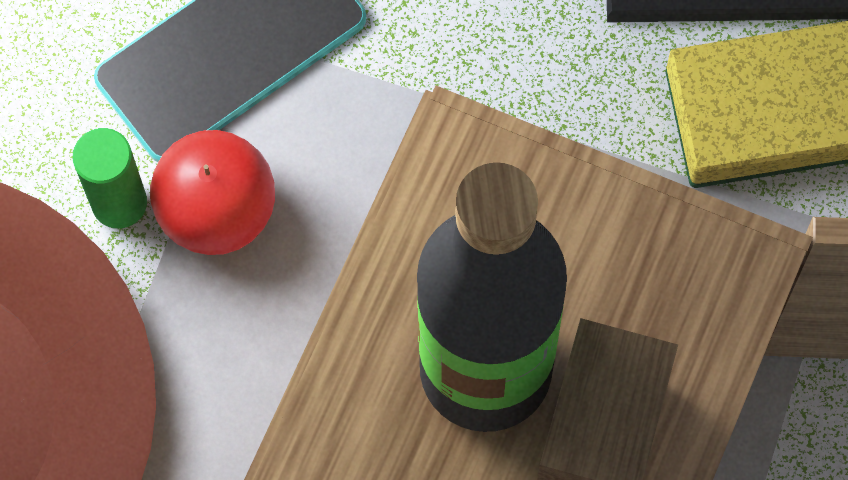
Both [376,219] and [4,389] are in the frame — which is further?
[4,389]

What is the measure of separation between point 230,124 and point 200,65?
3.7 cm

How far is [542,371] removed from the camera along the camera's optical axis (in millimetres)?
1080

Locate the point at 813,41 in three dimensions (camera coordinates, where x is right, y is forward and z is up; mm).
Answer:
(210, 1374, 107)

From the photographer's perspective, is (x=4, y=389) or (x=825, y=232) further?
(x=4, y=389)

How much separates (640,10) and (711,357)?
12.03 inches

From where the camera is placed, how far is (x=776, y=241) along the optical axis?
1166 millimetres

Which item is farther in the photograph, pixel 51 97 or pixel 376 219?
pixel 51 97

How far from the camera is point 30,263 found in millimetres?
1355

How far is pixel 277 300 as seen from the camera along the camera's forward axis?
1.361 m

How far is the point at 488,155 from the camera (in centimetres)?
118.0

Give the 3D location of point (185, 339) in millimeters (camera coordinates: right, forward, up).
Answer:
(-127, 1354, -53)

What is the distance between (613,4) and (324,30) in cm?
15.9

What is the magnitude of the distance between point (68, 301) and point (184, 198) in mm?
89

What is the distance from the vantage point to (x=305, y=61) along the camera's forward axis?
4.576 ft

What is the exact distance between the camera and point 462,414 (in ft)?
3.667

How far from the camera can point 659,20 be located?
1.406 meters
